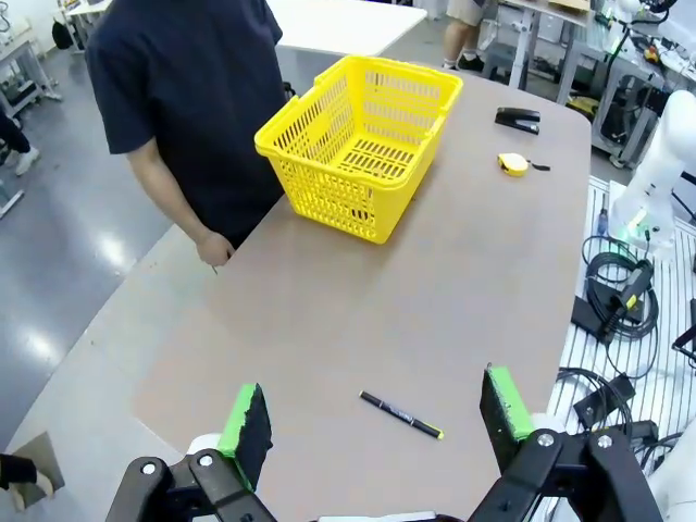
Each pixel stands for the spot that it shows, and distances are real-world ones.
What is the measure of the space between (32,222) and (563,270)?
2.88 m

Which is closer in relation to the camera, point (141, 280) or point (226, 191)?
point (226, 191)

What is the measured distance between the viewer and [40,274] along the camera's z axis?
178.8cm

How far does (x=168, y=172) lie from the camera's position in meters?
0.74

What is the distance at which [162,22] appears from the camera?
52.2 cm

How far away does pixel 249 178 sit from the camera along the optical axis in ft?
2.72

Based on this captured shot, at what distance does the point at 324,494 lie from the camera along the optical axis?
47.4cm

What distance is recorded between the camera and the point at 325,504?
0.47m

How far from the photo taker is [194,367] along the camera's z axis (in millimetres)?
584

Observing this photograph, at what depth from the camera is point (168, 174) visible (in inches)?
29.16

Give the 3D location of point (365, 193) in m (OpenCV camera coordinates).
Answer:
(0.028, -0.106, 0.568)

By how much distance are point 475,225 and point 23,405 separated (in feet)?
6.79

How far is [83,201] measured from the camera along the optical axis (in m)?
2.10

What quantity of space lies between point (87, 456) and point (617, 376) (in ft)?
6.04

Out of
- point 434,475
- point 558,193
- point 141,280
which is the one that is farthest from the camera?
point 141,280

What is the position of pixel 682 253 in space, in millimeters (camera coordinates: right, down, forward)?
(971, -33, 842)

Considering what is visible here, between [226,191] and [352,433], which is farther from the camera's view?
[226,191]

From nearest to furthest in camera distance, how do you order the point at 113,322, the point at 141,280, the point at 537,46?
the point at 113,322 → the point at 141,280 → the point at 537,46

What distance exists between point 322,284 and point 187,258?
1341 millimetres

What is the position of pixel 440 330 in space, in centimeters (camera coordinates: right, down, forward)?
(14.9, 10.2, 60.7)

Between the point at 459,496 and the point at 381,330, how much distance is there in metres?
0.28

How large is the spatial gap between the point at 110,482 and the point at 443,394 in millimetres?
1435

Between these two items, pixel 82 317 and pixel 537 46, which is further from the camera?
pixel 537 46
